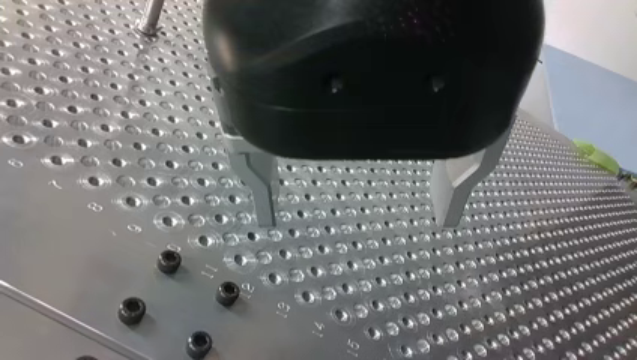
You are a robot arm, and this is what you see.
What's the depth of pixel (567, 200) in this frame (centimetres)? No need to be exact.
55
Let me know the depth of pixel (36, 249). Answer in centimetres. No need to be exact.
18
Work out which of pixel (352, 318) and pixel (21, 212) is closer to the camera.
pixel (21, 212)
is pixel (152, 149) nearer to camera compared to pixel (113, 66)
Yes.
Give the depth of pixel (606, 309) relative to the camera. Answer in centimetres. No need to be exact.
39
